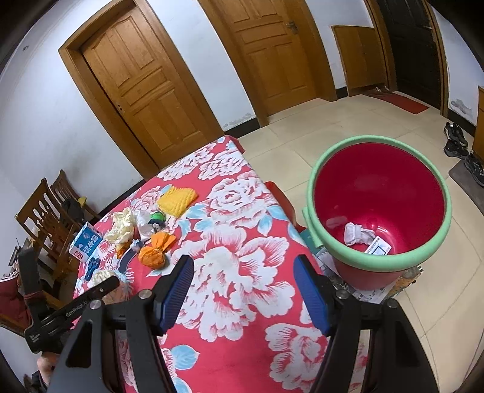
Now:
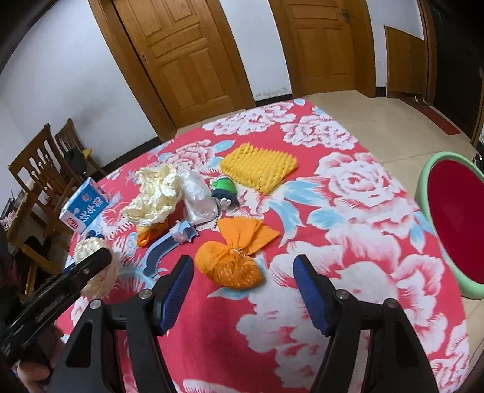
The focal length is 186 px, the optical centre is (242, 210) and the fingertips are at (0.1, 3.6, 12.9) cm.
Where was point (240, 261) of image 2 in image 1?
[154, 253]
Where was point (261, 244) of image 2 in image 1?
[167, 244]
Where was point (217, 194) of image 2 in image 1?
[151, 222]
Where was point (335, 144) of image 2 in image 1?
[228, 171]
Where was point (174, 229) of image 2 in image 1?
[132, 244]
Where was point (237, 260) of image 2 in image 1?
[153, 253]
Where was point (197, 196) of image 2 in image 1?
[140, 224]
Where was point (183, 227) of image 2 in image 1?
[136, 242]
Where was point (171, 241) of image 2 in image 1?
[132, 252]
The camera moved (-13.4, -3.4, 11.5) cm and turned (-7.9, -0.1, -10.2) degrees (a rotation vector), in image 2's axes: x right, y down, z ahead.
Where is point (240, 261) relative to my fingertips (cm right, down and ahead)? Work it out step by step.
Same point in image 1: (154, 253)
Lens distortion: too large to triangulate
Estimated depth: about 13.8 cm
Right of the camera = (x - centre x) * depth / focal length = (240 - 242) * 13.8 / 186 = -0.1 cm
Down from the camera = (y - centre y) * depth / focal length = (261 - 210) * 13.8 / 186 = 3.8 cm
From the fingertips = (right, down, depth) - fingertips = (-0.1, 3.8, 13.8) - (0.1, 3.6, 12.9) = (-0.2, 0.2, 0.9) cm
Would closing now pinch that exact spot? maybe
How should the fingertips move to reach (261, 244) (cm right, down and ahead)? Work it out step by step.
Same point in image 1: (167, 244)
Lens distortion: too large to triangulate
Estimated depth: about 15.4 cm
Right of the camera = (x - centre x) * depth / focal length = (261 - 242) * 15.4 / 186 = 1.6 cm
Down from the camera = (y - centre y) * depth / focal length = (244 - 210) * 15.4 / 186 = 2.8 cm
From the fingertips = (right, down, depth) - fingertips = (1.6, 2.8, 15.4) - (0.1, 3.6, 12.9) = (1.5, -0.8, 2.5) cm
Would closing now pinch that exact spot? no
